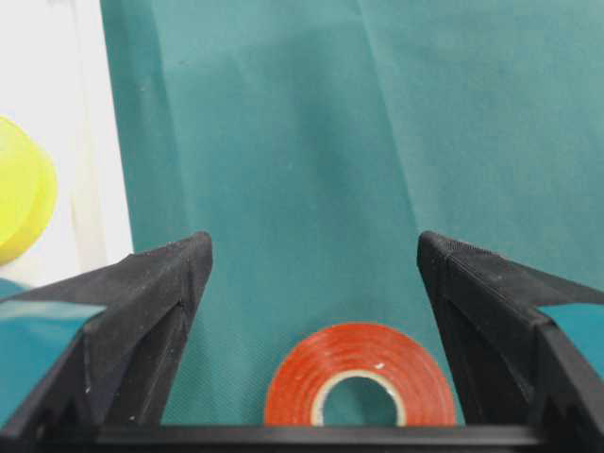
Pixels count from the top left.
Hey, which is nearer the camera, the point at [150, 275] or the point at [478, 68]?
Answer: Closer: the point at [150, 275]
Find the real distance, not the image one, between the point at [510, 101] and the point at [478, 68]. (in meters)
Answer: roughly 0.022 m
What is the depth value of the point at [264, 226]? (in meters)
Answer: 0.278 m.
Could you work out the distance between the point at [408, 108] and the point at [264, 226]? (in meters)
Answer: Around 0.088 m.
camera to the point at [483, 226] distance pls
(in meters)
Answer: Estimated at 0.266 m.
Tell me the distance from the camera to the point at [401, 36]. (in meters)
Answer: That's 0.294 m.
